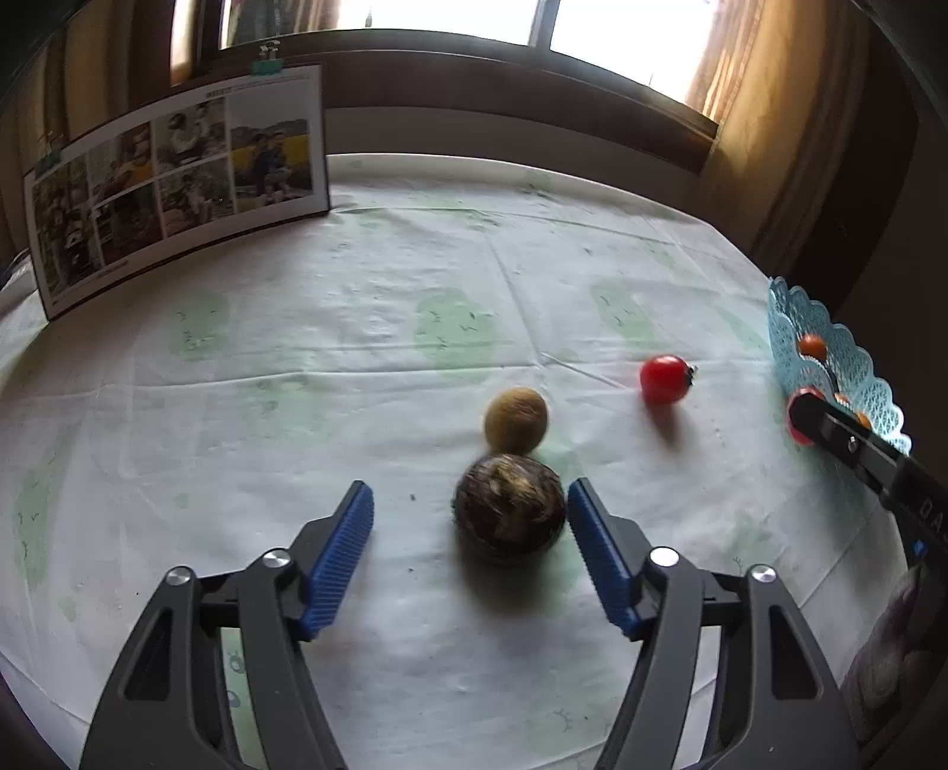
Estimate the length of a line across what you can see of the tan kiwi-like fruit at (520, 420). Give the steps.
True size ≈ 2.6 cm
Opposite edges: (483, 418), (549, 423)
Apparent size = √((549 − 483)² + (423 − 418)²) = 66 px
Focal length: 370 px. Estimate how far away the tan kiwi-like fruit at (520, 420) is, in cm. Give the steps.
Distance from the camera = focal length × true size ÷ apparent size = 370 × 2.6 ÷ 66 = 14.6 cm
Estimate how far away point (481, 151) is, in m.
0.585
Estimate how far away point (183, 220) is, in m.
0.199
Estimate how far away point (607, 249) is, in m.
0.303
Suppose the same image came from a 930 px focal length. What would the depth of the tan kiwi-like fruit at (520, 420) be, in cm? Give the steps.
Distance from the camera = focal length × true size ÷ apparent size = 930 × 2.6 ÷ 66 = 36.6 cm
